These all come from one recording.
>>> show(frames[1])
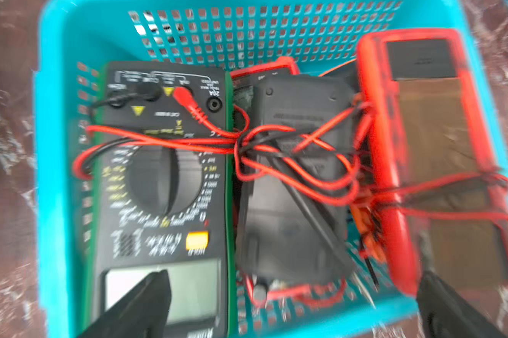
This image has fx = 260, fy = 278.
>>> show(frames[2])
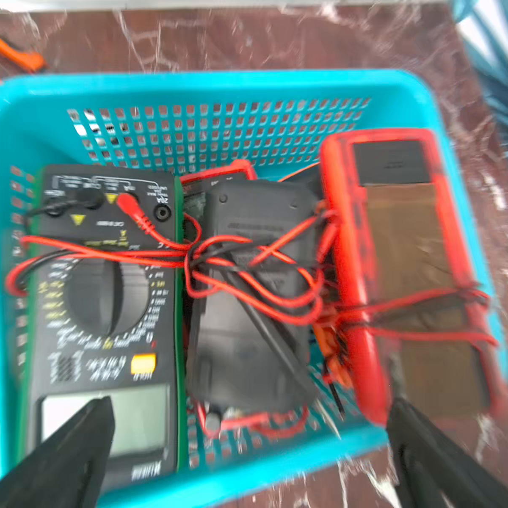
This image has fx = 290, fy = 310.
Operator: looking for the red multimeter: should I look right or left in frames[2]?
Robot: Right
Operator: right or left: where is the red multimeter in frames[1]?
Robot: Right
